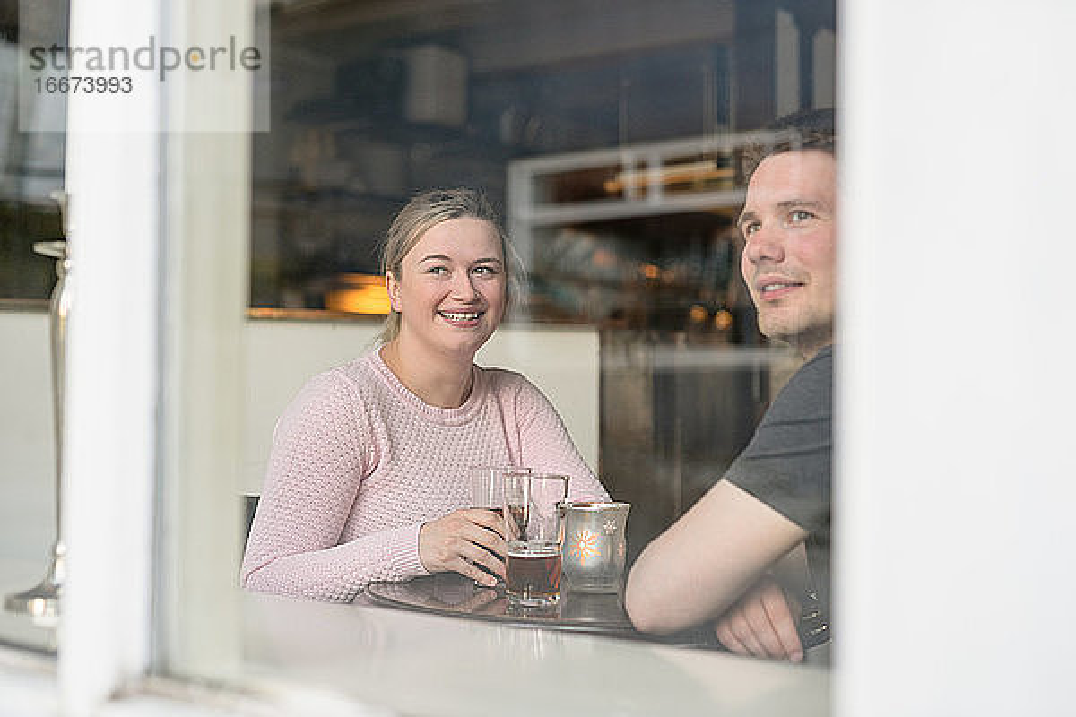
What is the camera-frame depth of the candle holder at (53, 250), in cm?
98.4
